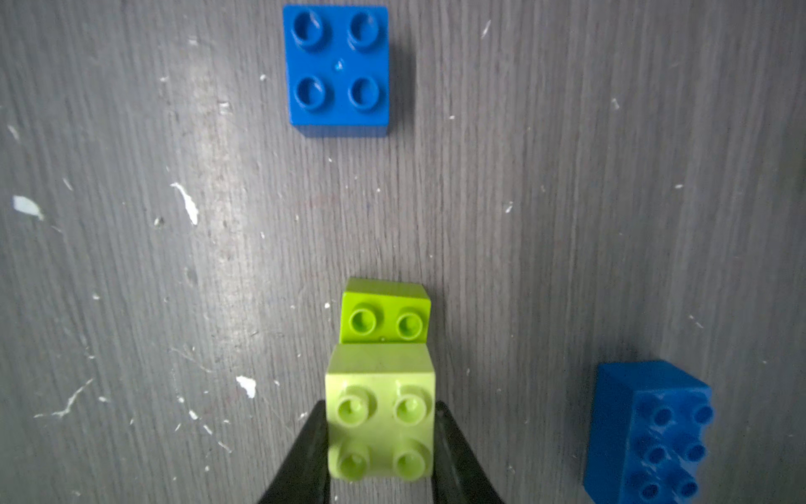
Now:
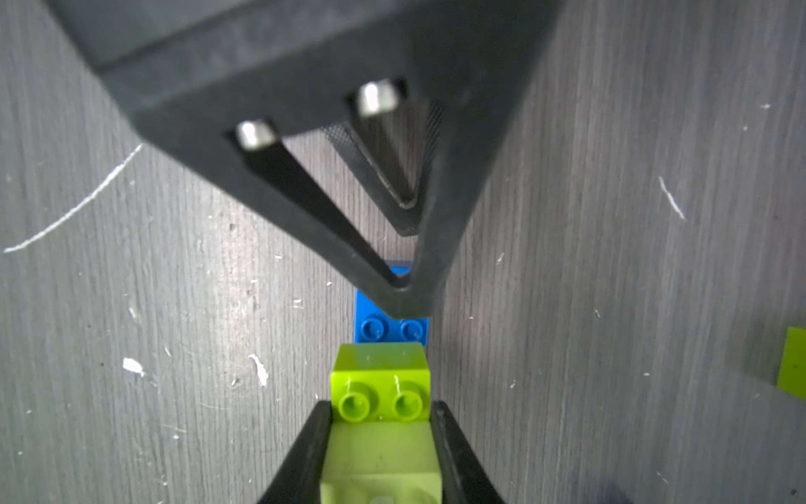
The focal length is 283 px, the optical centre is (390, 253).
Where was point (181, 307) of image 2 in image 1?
[77, 126]
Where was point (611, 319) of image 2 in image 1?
[630, 114]
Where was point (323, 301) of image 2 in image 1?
[256, 106]
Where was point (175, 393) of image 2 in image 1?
[86, 243]
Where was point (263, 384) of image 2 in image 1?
[194, 225]
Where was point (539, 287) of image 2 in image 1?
[536, 72]
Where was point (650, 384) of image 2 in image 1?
[679, 201]
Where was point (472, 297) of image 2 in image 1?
[449, 90]
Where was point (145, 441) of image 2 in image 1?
[59, 308]
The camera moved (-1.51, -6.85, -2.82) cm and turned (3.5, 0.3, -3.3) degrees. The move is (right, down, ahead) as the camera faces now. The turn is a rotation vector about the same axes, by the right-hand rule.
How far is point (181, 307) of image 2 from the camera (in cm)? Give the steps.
Same point in image 1: (77, 126)
Lens distortion: small
Corrected for the turn = (77, 126) rotated by (-3.5, -0.3, 3.3) degrees = (89, 128)
Shift in y = 128 − 307 = -179 px
Pixels from centre = 128 − 253 = -125 px
Depth = (focal length × move down − pixels from centre × move ahead) / shift = (283 × (-6.85) − (-125) × (-2.82)) / (-179) = (-1938.55 − 352.5) / (-179) = -2291.05 / (-179) = 12.8 cm
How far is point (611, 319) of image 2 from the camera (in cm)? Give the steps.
Same point in image 1: (630, 114)
Lens distortion: small, but non-square pixels can throw off triangulation
Depth by eye ≈ 14.0 cm
